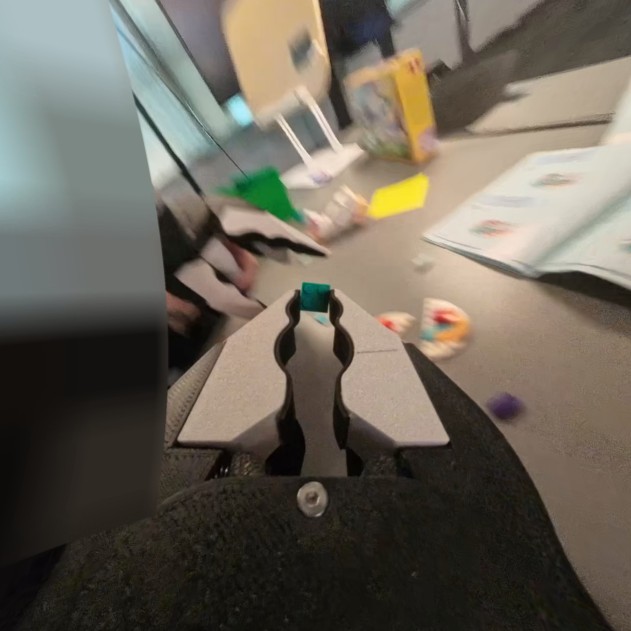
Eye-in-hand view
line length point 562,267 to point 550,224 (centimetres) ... 7
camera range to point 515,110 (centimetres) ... 42
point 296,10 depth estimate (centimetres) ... 49
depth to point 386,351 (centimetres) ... 9
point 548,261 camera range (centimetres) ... 22
